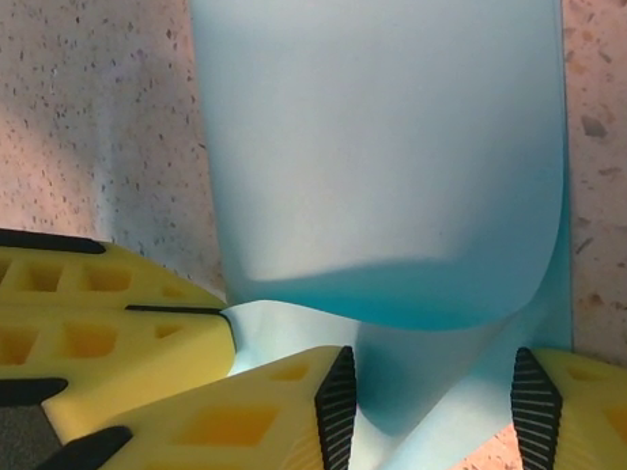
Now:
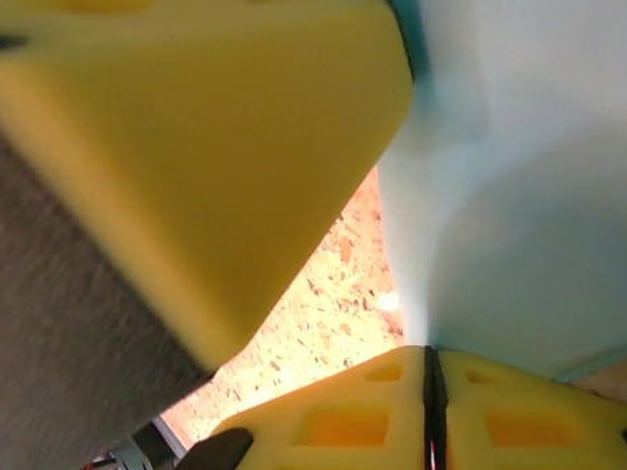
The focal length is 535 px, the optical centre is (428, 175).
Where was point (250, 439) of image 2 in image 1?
on the gripper
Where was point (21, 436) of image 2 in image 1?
out of view
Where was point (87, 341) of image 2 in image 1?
out of view
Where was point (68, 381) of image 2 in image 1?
out of view
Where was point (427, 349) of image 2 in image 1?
on the gripper
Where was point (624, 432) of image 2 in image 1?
on the gripper
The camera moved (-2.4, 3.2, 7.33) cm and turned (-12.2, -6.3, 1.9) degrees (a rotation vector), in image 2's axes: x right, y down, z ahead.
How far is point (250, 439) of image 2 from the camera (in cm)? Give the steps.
Same point in image 1: it moves with the camera, so can't triangulate
Depth ≈ 6.0 cm
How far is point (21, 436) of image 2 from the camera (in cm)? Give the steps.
Same point in image 1: out of view, so can't triangulate
Depth ≈ 5.0 cm
